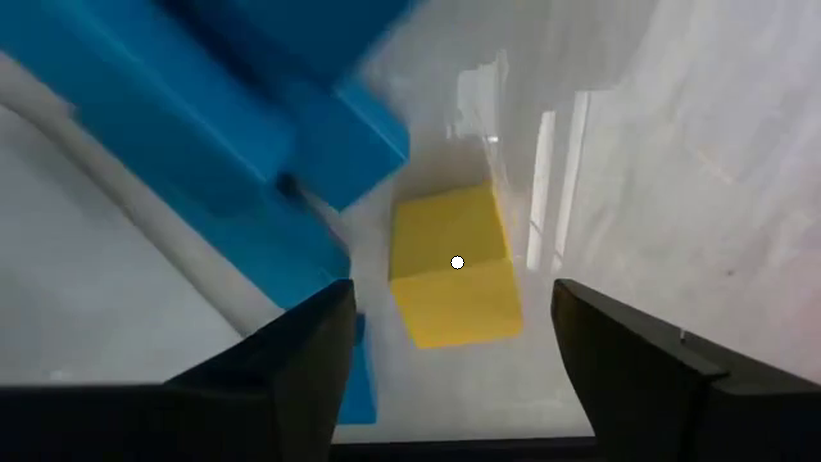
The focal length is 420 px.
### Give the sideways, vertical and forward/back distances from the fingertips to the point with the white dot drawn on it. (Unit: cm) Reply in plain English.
From the current fingertip position, the point with the white dot drawn on it is reached by moving 0.1 centimetres right, 1.4 centimetres up and 0.4 centimetres back.

